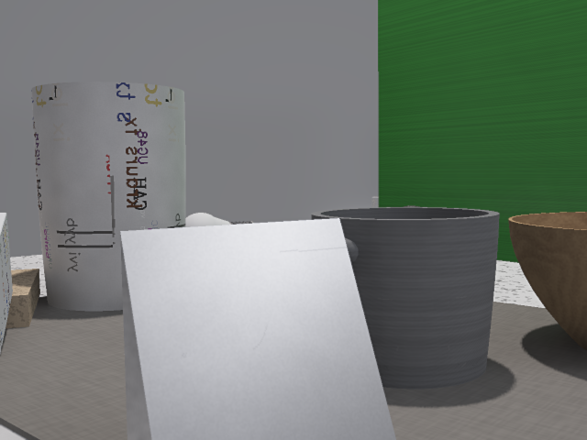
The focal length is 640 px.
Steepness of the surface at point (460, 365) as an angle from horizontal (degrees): 85
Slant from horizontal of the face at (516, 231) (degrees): 84
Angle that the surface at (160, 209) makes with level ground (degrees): 88
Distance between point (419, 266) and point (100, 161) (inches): 9
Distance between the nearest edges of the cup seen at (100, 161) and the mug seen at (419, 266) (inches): 6
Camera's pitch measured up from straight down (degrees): 86
